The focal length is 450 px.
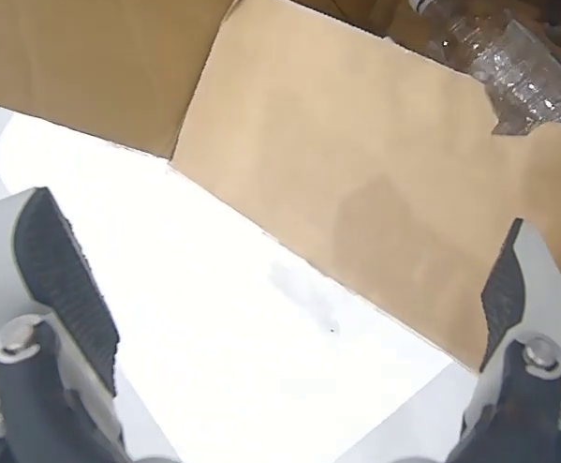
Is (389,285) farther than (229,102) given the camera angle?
No

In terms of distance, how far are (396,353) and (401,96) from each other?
24.9 centimetres

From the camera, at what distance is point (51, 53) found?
23.3cm

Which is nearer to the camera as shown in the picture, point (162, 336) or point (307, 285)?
point (307, 285)

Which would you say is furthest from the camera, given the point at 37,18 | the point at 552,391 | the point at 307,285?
the point at 307,285

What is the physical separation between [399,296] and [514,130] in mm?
96

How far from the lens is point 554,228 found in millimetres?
191

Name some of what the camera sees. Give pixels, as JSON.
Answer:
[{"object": "clear plastic bottle", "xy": [511, 67]}]

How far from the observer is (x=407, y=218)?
0.222 m

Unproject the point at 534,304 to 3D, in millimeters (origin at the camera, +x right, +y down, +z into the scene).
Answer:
(56, 16, 98)

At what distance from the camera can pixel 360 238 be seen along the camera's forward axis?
0.235 meters

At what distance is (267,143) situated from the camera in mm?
256

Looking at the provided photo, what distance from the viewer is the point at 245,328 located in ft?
1.504

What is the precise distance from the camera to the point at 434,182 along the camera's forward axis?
21.3cm

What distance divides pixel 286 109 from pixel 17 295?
0.191m

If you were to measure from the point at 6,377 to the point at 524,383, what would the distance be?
8.9 cm

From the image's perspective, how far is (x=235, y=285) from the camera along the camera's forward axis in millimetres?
463

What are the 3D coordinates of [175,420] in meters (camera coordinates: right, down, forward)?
(-0.114, 0.204, 0.496)
